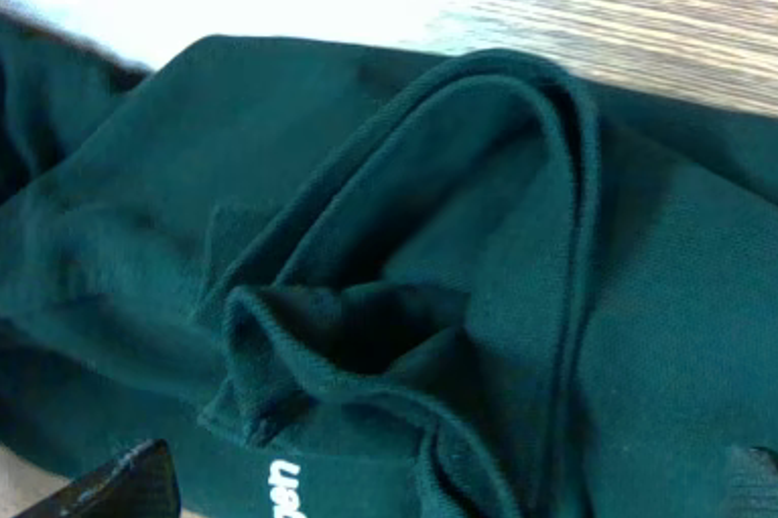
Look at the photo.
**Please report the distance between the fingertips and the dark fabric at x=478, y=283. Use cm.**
7.0

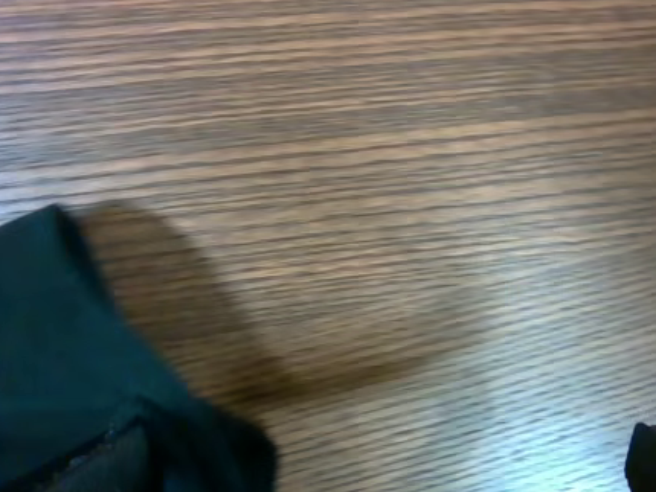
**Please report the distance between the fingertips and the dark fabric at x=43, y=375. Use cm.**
7.7

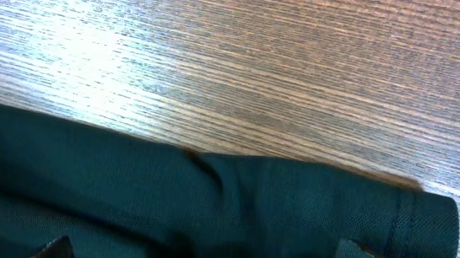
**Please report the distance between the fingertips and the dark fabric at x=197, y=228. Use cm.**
4.8

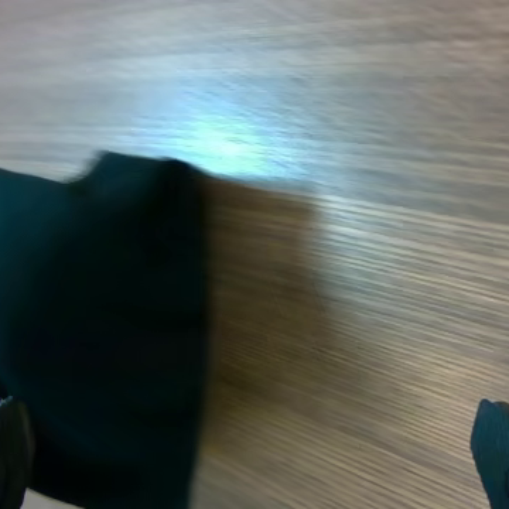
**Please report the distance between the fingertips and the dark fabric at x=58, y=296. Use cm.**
11.9

